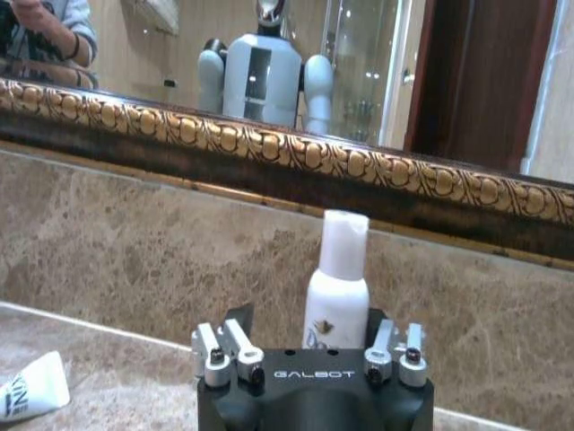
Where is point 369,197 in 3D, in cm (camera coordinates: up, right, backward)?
(1.6, 7.4, -26.3)

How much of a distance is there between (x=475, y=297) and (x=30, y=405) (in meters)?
0.354

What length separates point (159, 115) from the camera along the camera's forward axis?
0.273 m

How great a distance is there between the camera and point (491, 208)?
25.2 cm

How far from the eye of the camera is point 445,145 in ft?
3.584

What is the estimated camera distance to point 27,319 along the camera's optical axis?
289 mm

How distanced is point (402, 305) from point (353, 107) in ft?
6.423

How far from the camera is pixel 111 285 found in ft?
0.954

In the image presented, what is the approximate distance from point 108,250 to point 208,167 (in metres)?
0.120

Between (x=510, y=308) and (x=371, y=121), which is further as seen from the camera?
(x=371, y=121)

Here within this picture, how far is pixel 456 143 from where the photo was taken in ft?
3.327

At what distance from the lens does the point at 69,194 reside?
292 millimetres

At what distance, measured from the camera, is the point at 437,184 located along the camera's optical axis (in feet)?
0.829

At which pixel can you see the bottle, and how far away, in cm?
(339, 270), 17.4 cm

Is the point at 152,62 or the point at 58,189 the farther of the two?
the point at 152,62

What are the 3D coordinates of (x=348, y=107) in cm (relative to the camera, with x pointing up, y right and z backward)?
(60.9, 43.3, -207.8)

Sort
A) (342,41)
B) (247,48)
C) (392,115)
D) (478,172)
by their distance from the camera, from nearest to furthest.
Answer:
1. (478,172)
2. (247,48)
3. (392,115)
4. (342,41)

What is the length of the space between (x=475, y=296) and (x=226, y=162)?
0.245 meters
